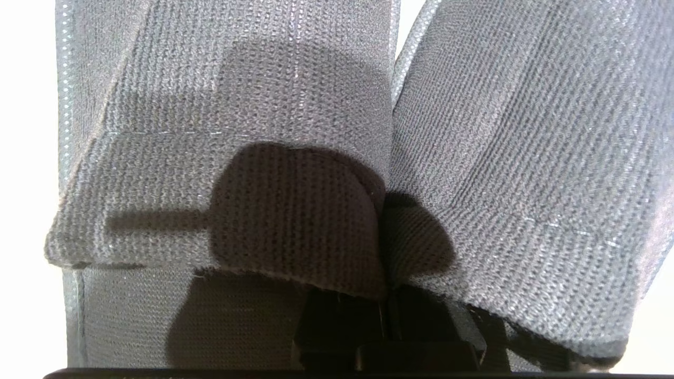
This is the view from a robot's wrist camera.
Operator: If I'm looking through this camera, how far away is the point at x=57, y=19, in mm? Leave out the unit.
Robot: 144
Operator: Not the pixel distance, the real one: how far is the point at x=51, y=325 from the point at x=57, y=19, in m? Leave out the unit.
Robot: 0.138
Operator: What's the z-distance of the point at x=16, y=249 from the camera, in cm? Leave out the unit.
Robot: 15.6
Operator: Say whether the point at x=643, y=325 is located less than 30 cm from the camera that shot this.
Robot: Yes.
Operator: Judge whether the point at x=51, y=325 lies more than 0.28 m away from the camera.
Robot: No.
